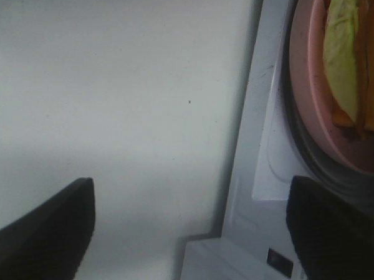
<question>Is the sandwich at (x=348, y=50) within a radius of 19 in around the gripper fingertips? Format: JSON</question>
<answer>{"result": true}</answer>
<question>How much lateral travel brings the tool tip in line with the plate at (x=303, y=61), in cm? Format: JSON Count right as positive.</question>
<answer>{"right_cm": 8.0}</answer>
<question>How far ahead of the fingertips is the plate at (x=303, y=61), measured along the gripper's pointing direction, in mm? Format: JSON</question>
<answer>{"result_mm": 114}</answer>
